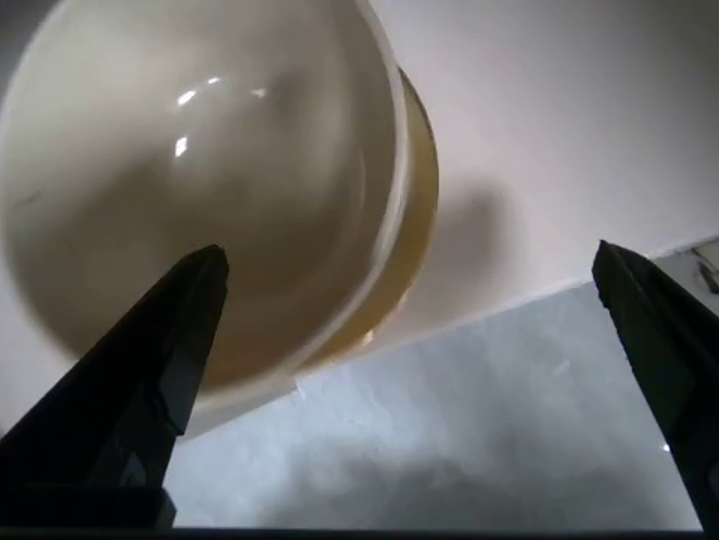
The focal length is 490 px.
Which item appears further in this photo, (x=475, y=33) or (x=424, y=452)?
(x=424, y=452)

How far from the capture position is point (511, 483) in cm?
58.9

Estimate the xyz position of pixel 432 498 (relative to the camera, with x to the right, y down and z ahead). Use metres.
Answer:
(0.093, 0.290, 0.617)

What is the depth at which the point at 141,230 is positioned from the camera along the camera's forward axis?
17.9 centimetres

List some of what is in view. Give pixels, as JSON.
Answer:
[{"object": "bowl", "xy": [201, 195]}]

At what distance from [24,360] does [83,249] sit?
15.8 centimetres

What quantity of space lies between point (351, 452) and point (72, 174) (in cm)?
56.5

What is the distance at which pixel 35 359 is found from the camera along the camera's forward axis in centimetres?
28.6

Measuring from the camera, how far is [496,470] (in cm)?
59.5

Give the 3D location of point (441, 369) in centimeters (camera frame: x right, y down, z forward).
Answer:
(10.4, 12.7, 62.1)

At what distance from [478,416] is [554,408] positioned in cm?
9.1

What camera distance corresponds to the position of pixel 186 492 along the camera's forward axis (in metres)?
0.729

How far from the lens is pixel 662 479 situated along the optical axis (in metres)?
0.540

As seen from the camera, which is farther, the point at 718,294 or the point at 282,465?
the point at 282,465

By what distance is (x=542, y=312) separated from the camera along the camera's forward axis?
23.17 inches

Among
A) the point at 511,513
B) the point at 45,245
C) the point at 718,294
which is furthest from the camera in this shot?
the point at 511,513

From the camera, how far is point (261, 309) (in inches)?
6.77

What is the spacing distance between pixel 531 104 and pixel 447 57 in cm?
4.0
